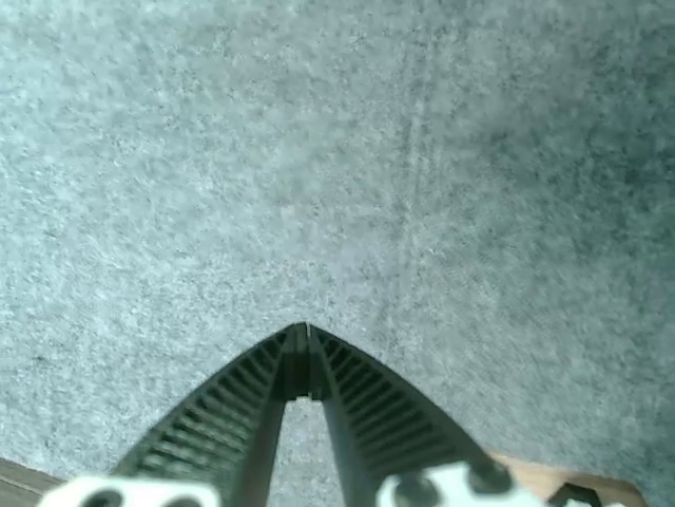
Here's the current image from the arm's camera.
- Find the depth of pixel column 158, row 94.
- 20.9 centimetres.
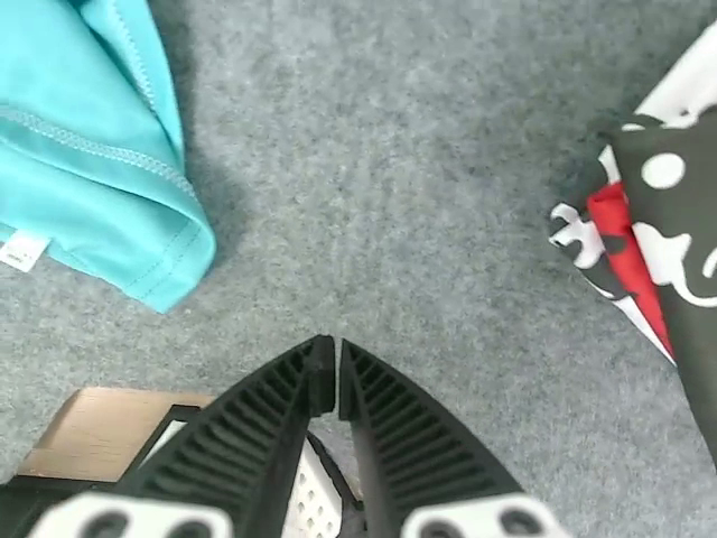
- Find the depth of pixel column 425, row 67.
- 20.1 centimetres.
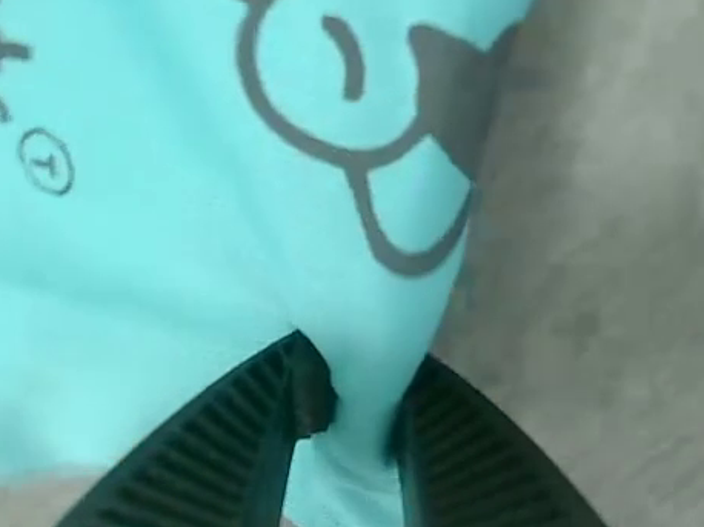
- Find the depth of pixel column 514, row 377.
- 17.3 centimetres.
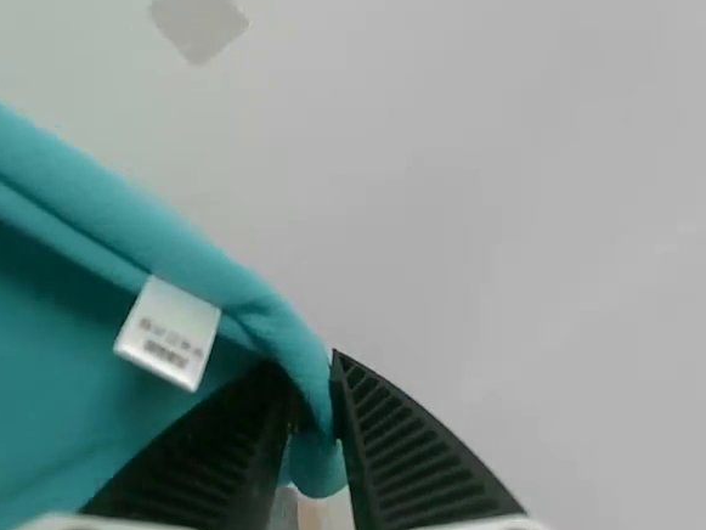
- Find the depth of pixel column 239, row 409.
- 10.8 centimetres.
